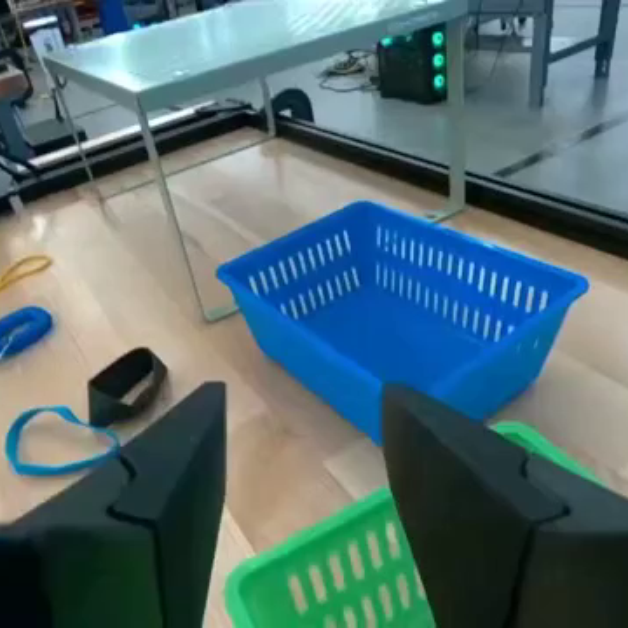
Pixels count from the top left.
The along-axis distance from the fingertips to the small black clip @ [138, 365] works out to 20 cm.
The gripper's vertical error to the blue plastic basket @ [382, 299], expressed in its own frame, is 6 cm down.
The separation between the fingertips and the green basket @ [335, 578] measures 10 cm.
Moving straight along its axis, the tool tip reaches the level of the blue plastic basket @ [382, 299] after 24 cm.
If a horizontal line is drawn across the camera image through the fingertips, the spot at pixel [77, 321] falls above it.
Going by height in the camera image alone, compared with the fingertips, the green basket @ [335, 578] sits lower.
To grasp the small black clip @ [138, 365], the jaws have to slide left.
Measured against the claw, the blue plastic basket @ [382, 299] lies right.
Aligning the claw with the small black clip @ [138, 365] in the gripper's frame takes 8 cm left and 9 cm down.
